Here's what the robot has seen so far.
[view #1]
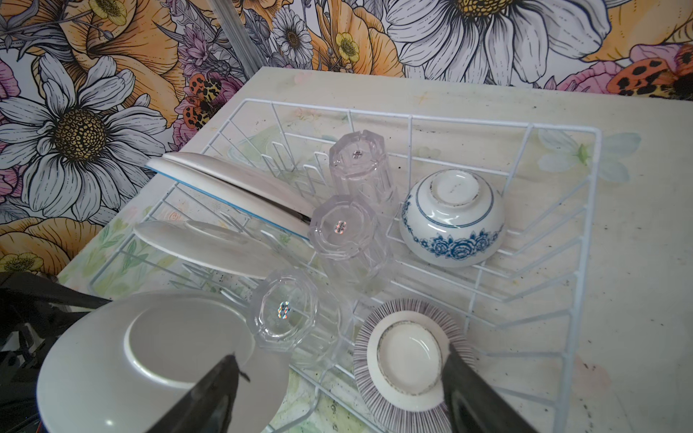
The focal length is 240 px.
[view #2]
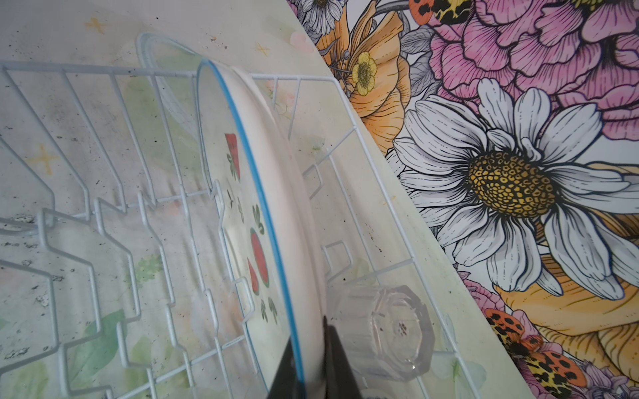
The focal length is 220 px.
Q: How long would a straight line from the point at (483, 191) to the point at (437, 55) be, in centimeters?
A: Taking depth into account, the point at (483, 191) and the point at (437, 55) are 19.8 cm apart.
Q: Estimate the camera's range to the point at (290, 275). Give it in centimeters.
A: The estimated depth of the point at (290, 275) from the camera is 7.0 cm.
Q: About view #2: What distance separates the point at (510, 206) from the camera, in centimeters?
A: The distance from the camera to the point at (510, 206) is 31.8 cm.
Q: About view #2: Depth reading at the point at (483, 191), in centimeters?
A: Relative to the camera, the point at (483, 191) sits at a depth of 33.7 cm.
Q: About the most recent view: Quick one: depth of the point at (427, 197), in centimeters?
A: The distance between the lens and the point at (427, 197) is 40.9 cm.
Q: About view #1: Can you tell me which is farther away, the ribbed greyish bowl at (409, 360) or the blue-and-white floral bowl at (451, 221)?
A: Comparing how far the ribbed greyish bowl at (409, 360) and the blue-and-white floral bowl at (451, 221) are from the camera, the farther is the blue-and-white floral bowl.
